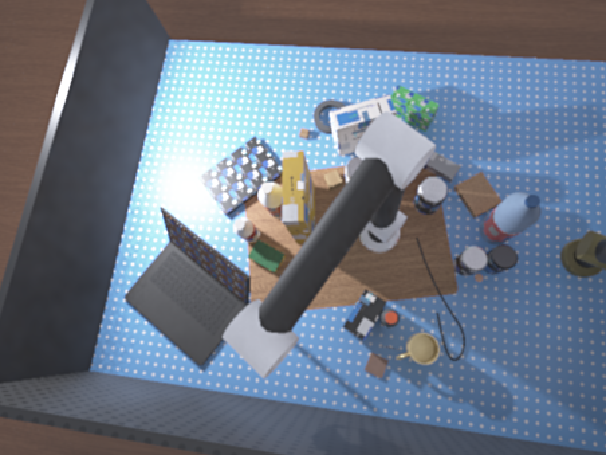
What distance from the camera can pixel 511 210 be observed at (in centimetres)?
109.4

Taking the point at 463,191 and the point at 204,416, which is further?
the point at 463,191

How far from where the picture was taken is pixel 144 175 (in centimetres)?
151.1

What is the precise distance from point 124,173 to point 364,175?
972mm

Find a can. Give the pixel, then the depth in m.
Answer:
[500, 259], 1.201 m

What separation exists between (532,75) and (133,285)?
1.406m

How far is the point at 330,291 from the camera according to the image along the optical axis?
1.356 m

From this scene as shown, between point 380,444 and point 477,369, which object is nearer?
point 380,444

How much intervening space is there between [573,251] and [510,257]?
0.708 ft

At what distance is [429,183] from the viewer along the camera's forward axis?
1.251 metres

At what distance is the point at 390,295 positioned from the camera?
133.3 cm

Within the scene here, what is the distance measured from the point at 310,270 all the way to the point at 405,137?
25.3cm

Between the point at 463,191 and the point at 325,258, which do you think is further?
the point at 463,191

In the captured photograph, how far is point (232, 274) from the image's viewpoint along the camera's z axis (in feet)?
4.106

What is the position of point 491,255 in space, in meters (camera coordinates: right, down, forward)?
(0.495, 0.073, 1.211)

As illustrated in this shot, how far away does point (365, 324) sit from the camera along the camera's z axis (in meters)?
1.249

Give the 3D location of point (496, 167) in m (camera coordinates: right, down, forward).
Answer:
(0.586, -0.183, 1.378)

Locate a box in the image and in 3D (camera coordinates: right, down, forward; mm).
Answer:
(477, 195), at (511, -95, 1336)

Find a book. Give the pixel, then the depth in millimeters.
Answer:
[240,176], 1442 millimeters

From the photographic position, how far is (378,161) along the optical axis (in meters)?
0.710
